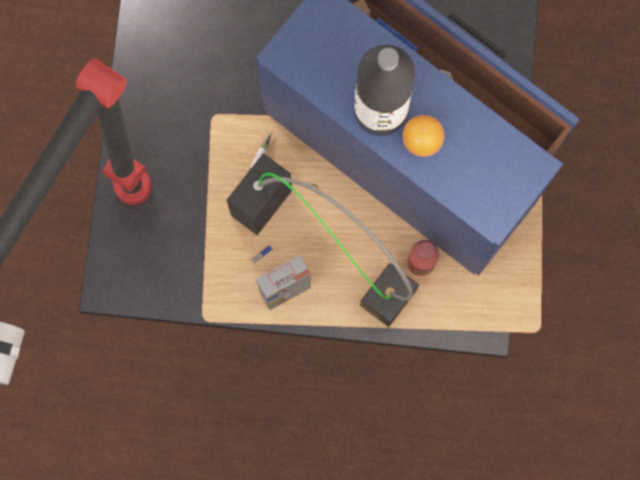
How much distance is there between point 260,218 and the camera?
9.411 ft

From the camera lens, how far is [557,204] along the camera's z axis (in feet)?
12.58

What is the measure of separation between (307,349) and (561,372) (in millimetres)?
600

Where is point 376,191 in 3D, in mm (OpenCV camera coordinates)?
(103, -89, 2924)

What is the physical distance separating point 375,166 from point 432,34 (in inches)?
9.90

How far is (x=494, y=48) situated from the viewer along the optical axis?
2.77m

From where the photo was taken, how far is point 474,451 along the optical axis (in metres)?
3.73

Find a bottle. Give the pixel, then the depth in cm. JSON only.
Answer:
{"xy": [383, 89], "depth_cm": 240.9}

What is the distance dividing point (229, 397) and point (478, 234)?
1.27 metres

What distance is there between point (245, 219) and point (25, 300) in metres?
1.09

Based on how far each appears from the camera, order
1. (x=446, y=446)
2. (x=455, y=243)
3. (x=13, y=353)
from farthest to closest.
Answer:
(x=446, y=446), (x=455, y=243), (x=13, y=353)

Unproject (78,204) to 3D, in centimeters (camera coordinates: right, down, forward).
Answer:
(-57.8, -8.5, 383.5)

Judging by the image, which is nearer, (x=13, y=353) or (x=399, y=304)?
(x=13, y=353)

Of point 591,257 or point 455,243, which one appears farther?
point 591,257

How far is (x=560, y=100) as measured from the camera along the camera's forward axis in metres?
3.88

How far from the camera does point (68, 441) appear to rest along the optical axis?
147.16 inches

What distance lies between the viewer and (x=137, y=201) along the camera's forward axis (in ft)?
9.71

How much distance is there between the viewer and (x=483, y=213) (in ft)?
8.64
